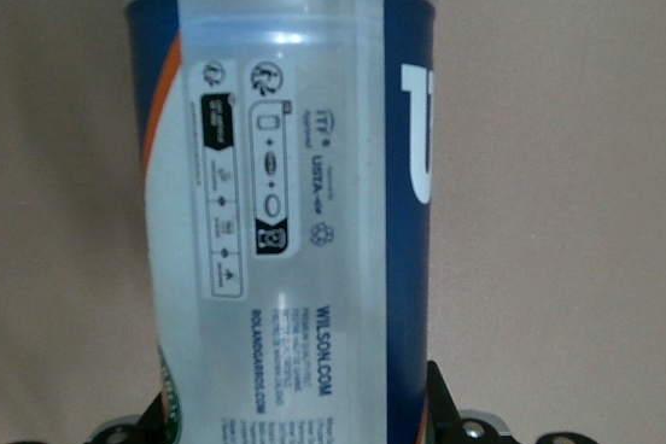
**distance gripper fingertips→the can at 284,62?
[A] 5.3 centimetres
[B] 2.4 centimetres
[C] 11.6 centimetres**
[C]

